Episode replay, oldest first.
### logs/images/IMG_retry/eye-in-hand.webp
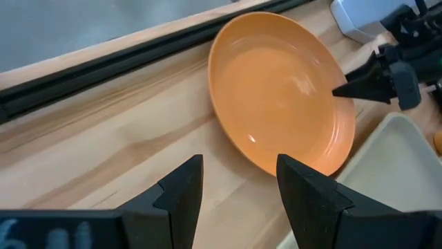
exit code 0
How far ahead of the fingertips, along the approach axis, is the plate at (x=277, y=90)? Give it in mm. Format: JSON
{"answer_mm": 246}
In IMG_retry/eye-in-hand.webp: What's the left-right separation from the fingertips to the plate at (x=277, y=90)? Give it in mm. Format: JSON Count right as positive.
{"right_mm": 73}
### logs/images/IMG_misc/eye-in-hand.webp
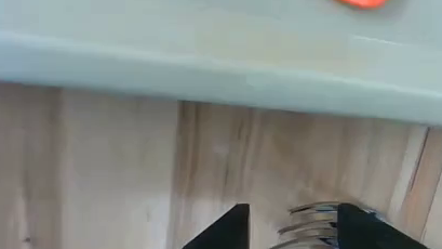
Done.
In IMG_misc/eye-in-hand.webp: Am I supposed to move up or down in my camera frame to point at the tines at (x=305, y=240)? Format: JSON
{"answer": "down"}
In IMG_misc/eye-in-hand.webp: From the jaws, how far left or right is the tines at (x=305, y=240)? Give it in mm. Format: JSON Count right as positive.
{"right_mm": 4}
